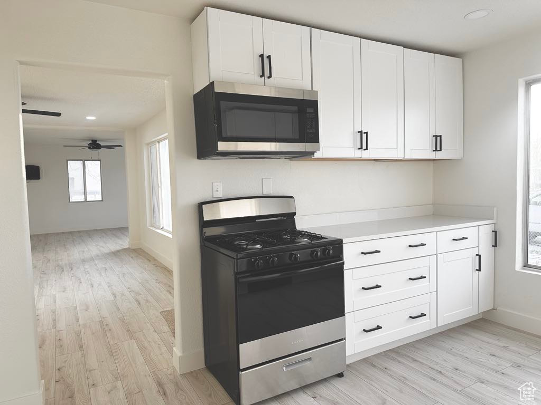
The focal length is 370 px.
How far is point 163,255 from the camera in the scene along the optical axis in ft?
20.0

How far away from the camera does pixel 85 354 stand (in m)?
2.97

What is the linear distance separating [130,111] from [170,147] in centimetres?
350

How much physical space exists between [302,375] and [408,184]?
7.22 feet

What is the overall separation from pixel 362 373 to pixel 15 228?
7.76ft

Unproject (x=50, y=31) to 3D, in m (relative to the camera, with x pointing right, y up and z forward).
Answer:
(-1.30, 1.01, 2.20)

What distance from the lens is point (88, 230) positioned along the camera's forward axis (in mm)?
10672

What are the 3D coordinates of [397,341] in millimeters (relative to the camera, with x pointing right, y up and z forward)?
(980, -1083, 2875)

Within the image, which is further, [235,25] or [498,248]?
[498,248]

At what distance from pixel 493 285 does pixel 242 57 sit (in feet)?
9.63

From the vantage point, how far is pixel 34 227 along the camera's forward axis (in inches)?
389

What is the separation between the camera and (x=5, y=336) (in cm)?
213

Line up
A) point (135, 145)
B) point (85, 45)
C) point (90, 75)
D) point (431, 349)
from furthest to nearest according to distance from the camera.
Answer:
point (135, 145) > point (90, 75) > point (431, 349) > point (85, 45)

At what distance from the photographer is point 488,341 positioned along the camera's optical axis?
2.94m

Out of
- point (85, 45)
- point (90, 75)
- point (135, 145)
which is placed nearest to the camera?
point (85, 45)

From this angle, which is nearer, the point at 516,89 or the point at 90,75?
the point at 516,89

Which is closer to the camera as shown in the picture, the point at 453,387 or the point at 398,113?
the point at 453,387

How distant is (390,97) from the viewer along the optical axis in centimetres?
306

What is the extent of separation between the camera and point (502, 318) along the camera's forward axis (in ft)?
10.8

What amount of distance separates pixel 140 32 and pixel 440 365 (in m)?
3.04

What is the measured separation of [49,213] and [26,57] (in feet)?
30.2

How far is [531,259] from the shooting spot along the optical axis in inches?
125

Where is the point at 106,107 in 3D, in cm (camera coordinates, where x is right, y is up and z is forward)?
(-234, 136, 532)
